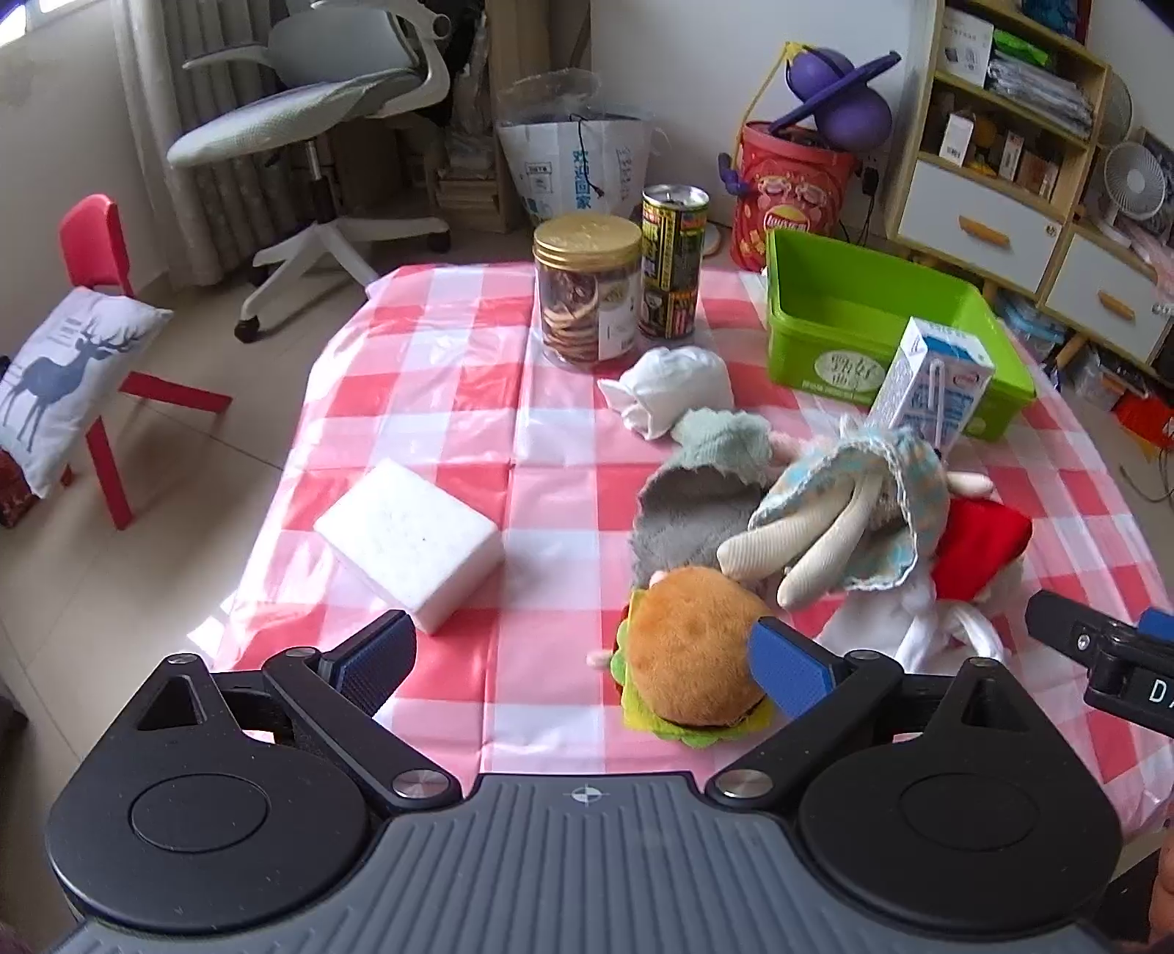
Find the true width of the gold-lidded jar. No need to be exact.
Roughly 8 centimeters.

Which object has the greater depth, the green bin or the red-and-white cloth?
I'd go with the green bin.

